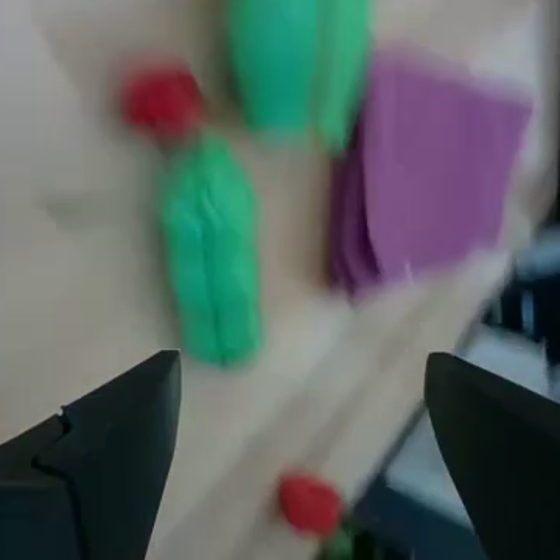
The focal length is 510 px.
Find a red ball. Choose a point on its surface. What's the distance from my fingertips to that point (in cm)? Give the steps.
Where the fingertips would meet: at (306, 373), depth ≈ 11.0 cm
Red ball: at (311, 507), depth ≈ 27.2 cm
Ahead = object depth − fingertip depth = 27.2 − 11.0 = 16.2 cm
Right of the fingertips ≈ 1.8 cm
Down from the fingertips ≈ 10.2 cm
Straight-line distance = √(ahead² + right² + down²) = √(16.2² + 1.8² + 10.2²) = 19.2 cm
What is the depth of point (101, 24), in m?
0.144
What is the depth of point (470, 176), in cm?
33.4
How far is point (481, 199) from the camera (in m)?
0.356
